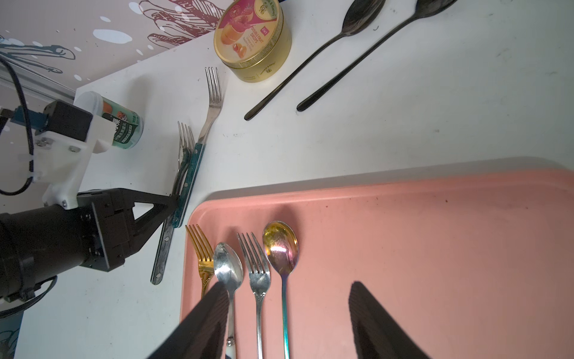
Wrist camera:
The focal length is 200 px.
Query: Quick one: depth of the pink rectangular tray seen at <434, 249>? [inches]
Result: 6.9
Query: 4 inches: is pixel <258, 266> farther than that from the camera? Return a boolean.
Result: True
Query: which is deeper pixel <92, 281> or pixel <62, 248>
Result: pixel <92, 281>
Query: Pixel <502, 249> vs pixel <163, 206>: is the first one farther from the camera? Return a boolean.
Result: False
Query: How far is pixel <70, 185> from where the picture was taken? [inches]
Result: 7.1
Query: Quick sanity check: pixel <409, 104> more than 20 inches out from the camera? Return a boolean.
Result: False
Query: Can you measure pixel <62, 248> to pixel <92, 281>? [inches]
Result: 8.8
